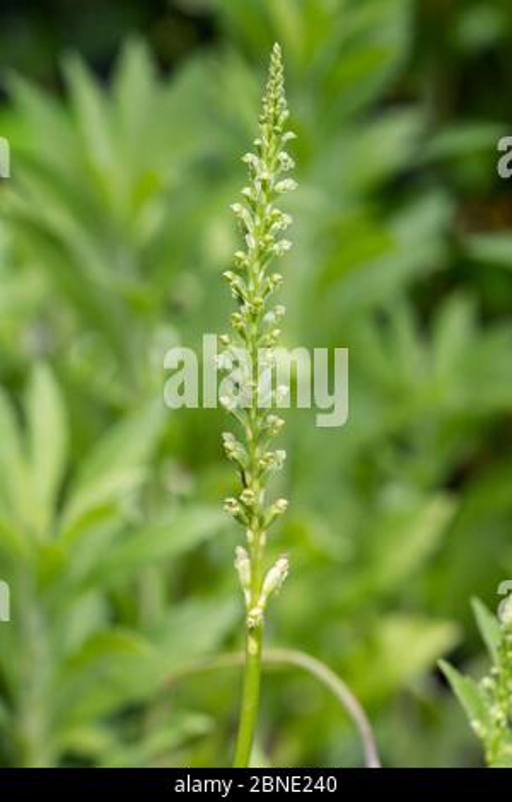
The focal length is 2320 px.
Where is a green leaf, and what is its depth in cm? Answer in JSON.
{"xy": [45, 442], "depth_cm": 70.6}
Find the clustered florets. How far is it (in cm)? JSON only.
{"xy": [258, 342], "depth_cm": 49.1}
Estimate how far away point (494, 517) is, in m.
0.949
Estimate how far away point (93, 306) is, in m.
0.810
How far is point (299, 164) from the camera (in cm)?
89.0
